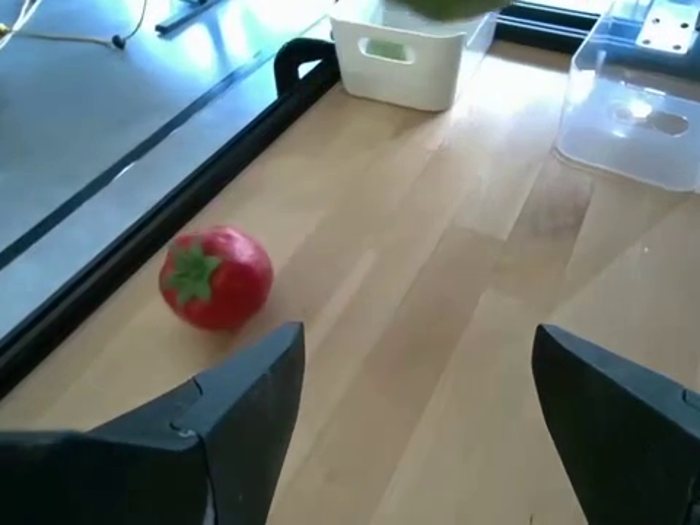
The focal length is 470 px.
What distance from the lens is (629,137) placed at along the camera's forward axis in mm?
371

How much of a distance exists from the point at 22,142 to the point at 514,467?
89.96 inches

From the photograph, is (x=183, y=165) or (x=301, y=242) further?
(x=183, y=165)

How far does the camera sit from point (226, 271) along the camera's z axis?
0.971 ft

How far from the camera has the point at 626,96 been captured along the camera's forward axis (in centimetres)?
34.9

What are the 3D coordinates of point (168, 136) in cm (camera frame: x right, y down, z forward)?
(-72.6, -50.5, 191.8)

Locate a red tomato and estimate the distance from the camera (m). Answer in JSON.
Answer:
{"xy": [218, 277], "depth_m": 0.295}

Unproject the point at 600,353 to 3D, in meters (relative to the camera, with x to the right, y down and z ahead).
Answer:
(0.046, 0.017, 0.085)

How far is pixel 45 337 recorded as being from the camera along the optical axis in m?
0.32

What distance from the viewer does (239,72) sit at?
7.299 ft

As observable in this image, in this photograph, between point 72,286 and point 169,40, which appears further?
point 169,40

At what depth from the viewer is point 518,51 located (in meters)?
0.54

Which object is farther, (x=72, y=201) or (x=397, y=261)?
(x=72, y=201)

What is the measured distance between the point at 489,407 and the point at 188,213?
277 mm

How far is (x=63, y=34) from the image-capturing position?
2.54m

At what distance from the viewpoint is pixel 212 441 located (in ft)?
0.22

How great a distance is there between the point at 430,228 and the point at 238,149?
18.9 cm

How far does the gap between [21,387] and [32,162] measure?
1908 mm
